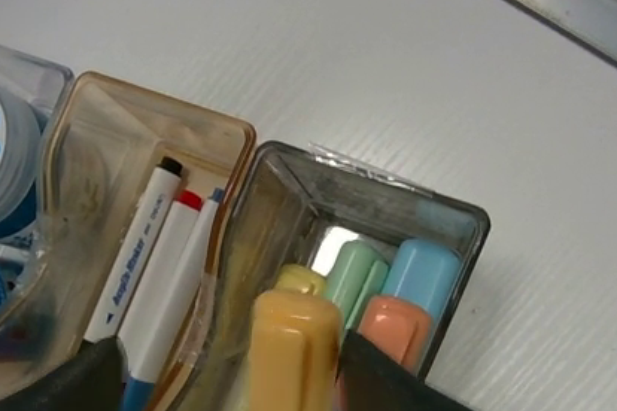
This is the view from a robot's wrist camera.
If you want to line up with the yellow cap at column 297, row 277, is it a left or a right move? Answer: right
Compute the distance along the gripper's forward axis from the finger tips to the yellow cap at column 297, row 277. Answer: 7.2 centimeters
